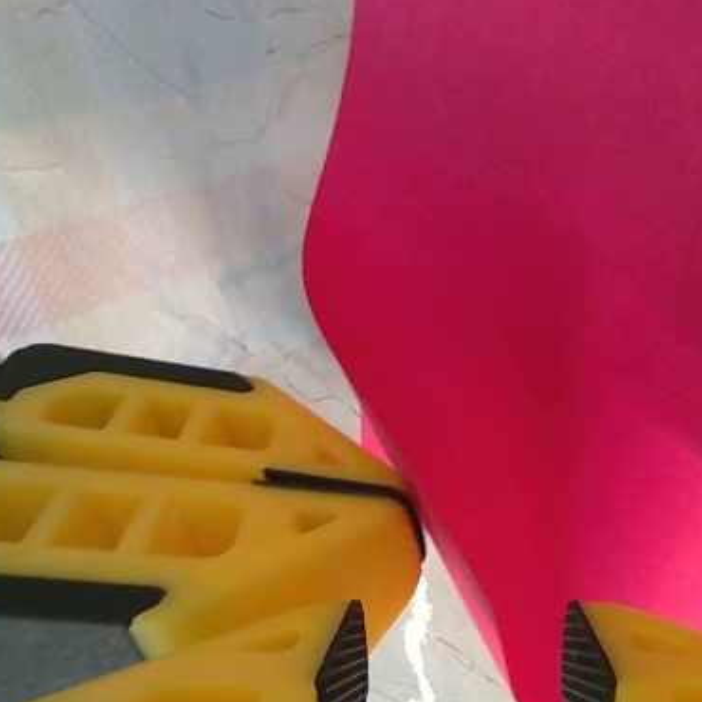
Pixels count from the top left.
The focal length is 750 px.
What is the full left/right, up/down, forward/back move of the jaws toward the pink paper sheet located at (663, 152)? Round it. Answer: 0.02 m right, 0.05 m up and 0.03 m forward from the fingertips.
